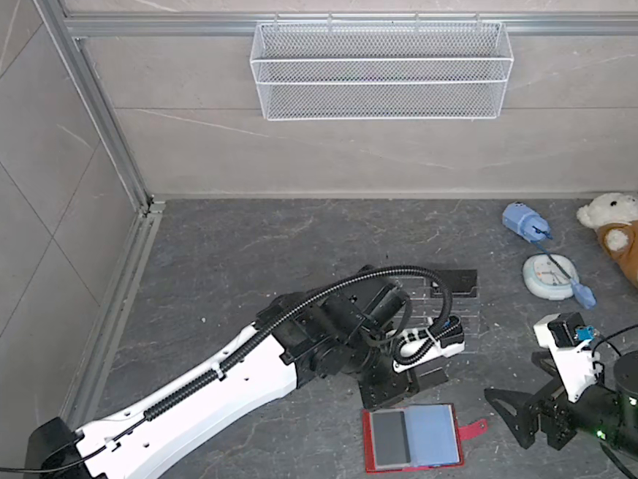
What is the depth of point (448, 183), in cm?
124.6
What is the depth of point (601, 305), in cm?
103.7
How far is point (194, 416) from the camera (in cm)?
44.7
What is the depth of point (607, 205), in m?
1.124
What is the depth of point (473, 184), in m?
1.249
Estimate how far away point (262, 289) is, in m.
1.070
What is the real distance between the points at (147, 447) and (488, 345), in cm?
69.0
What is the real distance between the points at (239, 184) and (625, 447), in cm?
97.7
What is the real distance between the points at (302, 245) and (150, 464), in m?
0.742
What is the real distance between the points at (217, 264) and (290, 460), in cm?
44.3
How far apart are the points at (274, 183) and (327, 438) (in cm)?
61.9
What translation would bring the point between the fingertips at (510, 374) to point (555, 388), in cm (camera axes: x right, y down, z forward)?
2.6, -0.6, -9.1
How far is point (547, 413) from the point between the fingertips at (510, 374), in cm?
10.3
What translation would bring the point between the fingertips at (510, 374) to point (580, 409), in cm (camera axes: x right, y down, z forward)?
5.1, 1.4, -10.2
